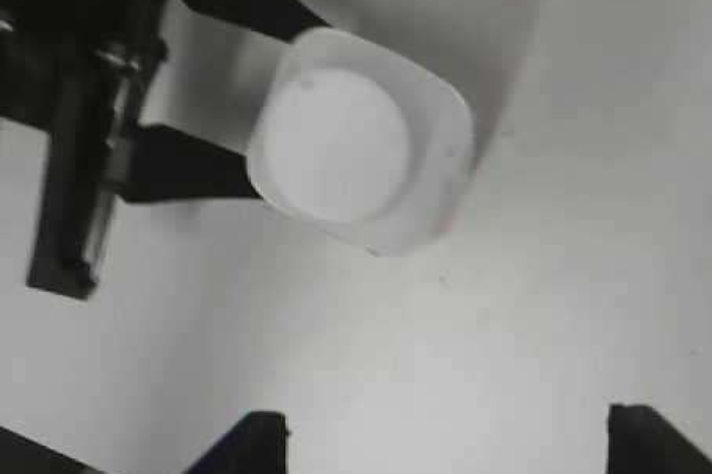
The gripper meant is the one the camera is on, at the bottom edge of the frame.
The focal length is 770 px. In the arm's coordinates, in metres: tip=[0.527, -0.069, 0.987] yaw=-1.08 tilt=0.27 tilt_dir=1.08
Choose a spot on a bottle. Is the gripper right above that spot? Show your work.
Bottle: at (361, 145)
Going straight down, the gripper lands at: (513, 266)
Gap right in the picture ≈ -0.034 m
Gap up in the picture ≈ 0.050 m
Picture right, in the arm's axes = (cos(yaw), sin(yaw)) = (cos(-1.08), sin(-1.08)) = (0.471, -0.882)
Picture up, in the arm's axes = (-sin(yaw), cos(yaw)) = (0.882, 0.471)
Move = gap right × picture right + gap up × picture up = -0.034 × (0.471, -0.882) + 0.050 × (0.882, 0.471) = (0.028, 0.054) m
Goal = tip + move = (0.527, -0.069) + (0.028, 0.054) = (0.555, -0.015) m
Distance to move = √(0.028² + 0.054²) = 0.061 m
Lined up (within 0.02 m)? 0.061 ≥ 0.02, so no
